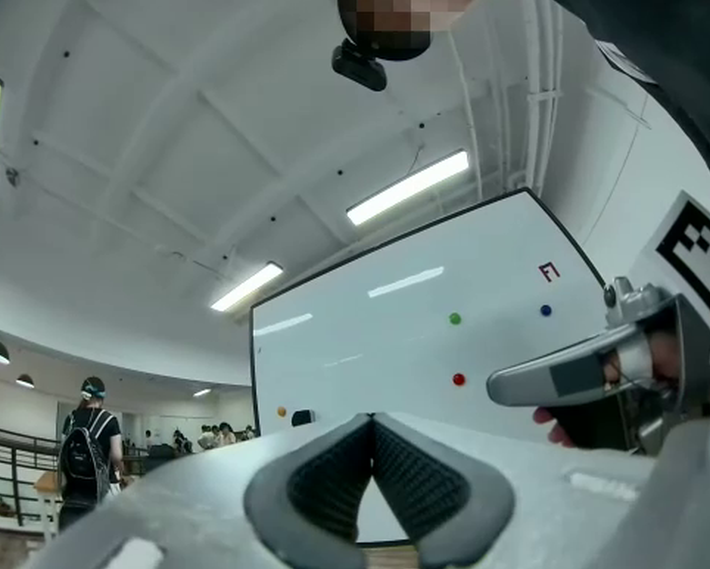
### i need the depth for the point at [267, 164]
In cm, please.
253.2 cm

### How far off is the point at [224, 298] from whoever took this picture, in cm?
312.7 cm

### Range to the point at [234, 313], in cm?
445.0 cm

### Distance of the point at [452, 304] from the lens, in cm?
61.1 cm

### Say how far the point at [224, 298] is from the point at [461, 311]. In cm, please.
342.8 cm

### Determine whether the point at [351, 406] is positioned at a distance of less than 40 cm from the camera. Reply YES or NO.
NO

